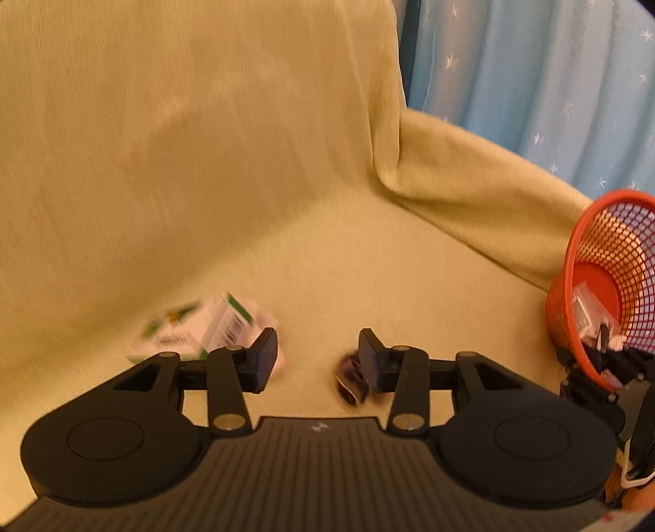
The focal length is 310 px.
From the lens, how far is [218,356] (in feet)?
0.31

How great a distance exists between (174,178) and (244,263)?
0.463 feet

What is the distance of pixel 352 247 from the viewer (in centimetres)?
40.9

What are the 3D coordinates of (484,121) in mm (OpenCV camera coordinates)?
(337, -283, 518)

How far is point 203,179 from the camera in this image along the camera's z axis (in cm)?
27.0

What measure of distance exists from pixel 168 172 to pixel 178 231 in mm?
62

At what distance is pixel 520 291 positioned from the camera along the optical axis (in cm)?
39.7

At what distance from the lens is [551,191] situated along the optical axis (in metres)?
0.35

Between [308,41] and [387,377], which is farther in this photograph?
[308,41]

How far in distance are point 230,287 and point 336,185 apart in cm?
24.5

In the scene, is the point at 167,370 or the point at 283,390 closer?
the point at 167,370

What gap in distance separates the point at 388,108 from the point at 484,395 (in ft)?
1.55

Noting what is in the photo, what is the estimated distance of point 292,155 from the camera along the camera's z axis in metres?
0.36

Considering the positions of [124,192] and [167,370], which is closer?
[167,370]

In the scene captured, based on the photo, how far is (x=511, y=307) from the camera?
14.42 inches

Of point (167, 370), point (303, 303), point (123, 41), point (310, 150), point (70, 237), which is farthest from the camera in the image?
point (310, 150)

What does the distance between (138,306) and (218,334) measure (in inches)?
5.67

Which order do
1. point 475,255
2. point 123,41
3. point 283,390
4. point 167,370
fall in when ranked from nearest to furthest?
point 167,370, point 123,41, point 283,390, point 475,255

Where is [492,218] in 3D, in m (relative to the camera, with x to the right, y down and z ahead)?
(0.276, -0.067, 0.435)

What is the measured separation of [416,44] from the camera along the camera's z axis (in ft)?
1.61

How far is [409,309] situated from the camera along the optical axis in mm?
341

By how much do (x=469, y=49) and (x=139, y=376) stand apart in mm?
667

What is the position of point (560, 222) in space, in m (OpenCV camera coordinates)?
(0.365, -0.057, 0.362)
